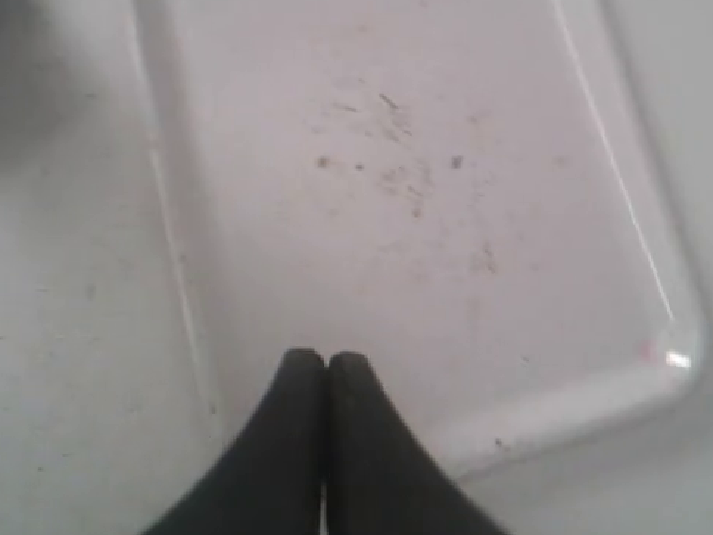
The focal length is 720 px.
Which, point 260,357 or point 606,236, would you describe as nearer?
point 260,357

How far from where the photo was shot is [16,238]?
0.876ft

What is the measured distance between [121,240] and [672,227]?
8.53 inches

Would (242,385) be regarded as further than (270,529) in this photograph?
Yes

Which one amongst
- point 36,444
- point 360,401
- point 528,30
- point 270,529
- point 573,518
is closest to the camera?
point 270,529

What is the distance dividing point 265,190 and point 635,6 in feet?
0.595

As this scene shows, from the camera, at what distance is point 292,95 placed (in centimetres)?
28.9

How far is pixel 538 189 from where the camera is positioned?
0.298 meters

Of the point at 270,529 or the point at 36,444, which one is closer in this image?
the point at 270,529

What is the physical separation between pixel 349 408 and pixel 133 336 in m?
0.190

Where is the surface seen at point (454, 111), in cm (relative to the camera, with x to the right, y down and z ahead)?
(4.0, -6.4, 29.7)

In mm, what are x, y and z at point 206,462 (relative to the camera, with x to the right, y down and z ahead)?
(-55, 70, 269)

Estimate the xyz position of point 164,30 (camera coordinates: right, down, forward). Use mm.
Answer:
(-77, -95, 284)

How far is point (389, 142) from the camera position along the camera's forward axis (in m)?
0.292

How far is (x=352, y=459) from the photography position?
88 mm

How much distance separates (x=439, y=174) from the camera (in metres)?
0.293

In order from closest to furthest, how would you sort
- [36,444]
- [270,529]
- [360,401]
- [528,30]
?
[270,529], [360,401], [36,444], [528,30]

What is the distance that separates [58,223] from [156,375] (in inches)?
2.68

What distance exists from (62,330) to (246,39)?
0.440 ft

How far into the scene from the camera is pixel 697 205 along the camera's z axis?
1.013 ft

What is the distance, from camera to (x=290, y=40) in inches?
11.46

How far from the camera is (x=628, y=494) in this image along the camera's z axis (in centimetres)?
28.9

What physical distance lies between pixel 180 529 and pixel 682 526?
272mm
